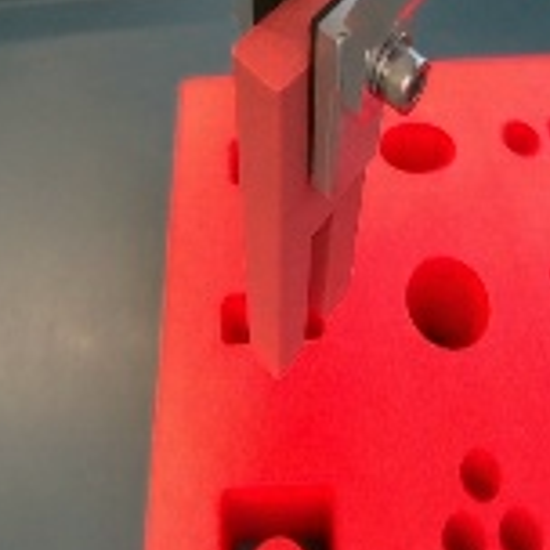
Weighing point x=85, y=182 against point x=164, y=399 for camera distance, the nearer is point x=164, y=399.
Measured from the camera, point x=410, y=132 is 28.8 centimeters away.
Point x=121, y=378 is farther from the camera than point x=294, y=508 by 6.5 centimeters.
